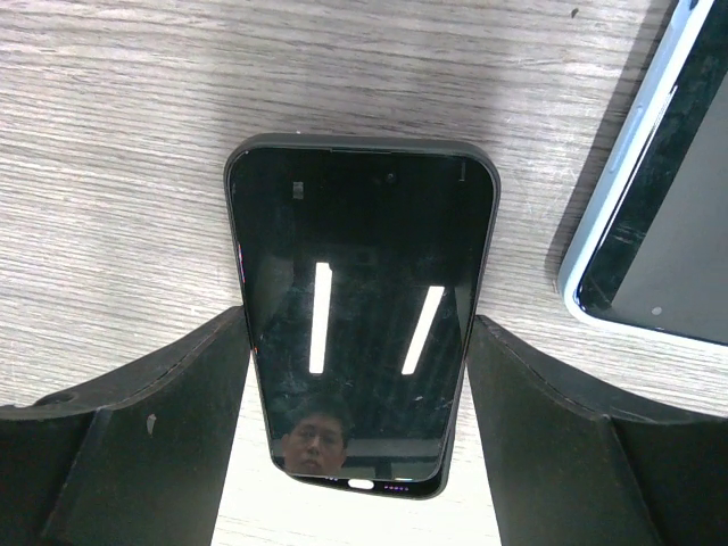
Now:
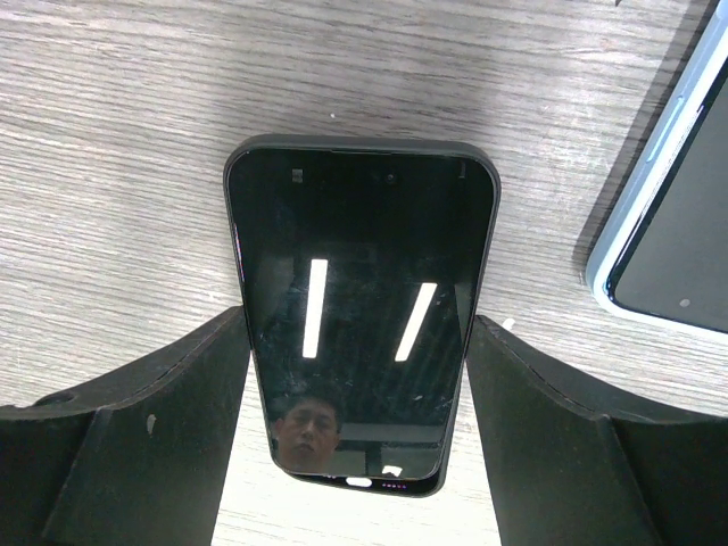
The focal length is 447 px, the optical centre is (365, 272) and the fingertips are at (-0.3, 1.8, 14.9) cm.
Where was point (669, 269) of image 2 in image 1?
[639, 277]
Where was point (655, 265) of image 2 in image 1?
[625, 273]
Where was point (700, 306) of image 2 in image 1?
[672, 313]
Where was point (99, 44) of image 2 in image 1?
[69, 70]
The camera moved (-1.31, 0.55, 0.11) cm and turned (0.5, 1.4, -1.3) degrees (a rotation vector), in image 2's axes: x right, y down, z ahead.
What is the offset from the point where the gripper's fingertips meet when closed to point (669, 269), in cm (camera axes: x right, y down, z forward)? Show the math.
In image 1: (639, 277)
Lens distortion: small
With the camera's turn undone = (639, 277) rotated by (-0.5, -1.4, 1.3) degrees = (624, 287)
Disparity in x = 624 − 669 = -45 px
Pixels from centre = 624 − 365 = 259 px
Depth = (focal length × move right − pixels from centre × move ahead) ÷ disparity = (447 × (-1.31) − 259 × 0.11) ÷ (-45) = (-585.57 − 28.49) ÷ (-45) = -614.06 ÷ (-45) = 13.6 cm
Right of the camera ≈ 9.4 cm
Down from the camera ≈ -0.1 cm
From the fingertips = (right, down, depth) − fingertips = (9.4, -0.1, 13.6) − (-0.3, 1.8, 14.9) = (9.7, -1.9, -1.3) cm
Between the fingers? no
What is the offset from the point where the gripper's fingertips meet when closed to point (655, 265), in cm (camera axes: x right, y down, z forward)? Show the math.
In image 1: (625, 273)
Lens distortion: small
With the camera's turn undone = (625, 273) rotated by (-0.5, -1.4, 1.3) degrees = (610, 283)
Disparity in x = 610 − 655 = -45 px
Pixels from centre = 610 − 365 = 245 px
Depth = (focal length × move right − pixels from centre × move ahead) ÷ disparity = (447 × (-1.31) − 245 × 0.11) ÷ (-45) = (-585.57 − 26.95) ÷ (-45) = -612.52 ÷ (-45) = 13.6 cm
Right of the camera = (x − centre x) × depth ÷ focal length = (655 − 365) × 13.6 ÷ 447 = 8.8 cm
Down from the camera = (y − centre y) × depth ÷ focal length = (265 − 272) × 13.6 ÷ 447 = -0.2 cm
From the fingertips = (right, down, depth) − fingertips = (8.8, -0.2, 13.6) − (-0.3, 1.8, 14.9) = (9.1, -2.0, -1.3) cm
Between the fingers? no
